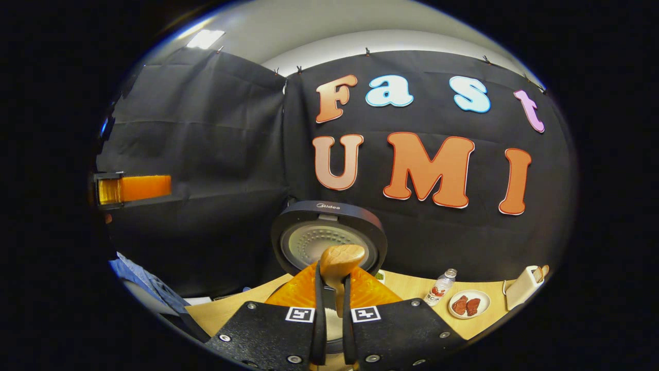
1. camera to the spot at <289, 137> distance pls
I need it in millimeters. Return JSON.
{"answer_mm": 997}
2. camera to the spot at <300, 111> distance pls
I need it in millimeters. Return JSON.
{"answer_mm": 961}
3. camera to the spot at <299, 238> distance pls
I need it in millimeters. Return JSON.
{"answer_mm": 320}
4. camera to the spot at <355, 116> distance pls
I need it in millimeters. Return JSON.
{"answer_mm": 738}
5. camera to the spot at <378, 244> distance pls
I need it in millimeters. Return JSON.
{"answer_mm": 276}
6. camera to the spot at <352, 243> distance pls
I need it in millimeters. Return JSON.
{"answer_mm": 299}
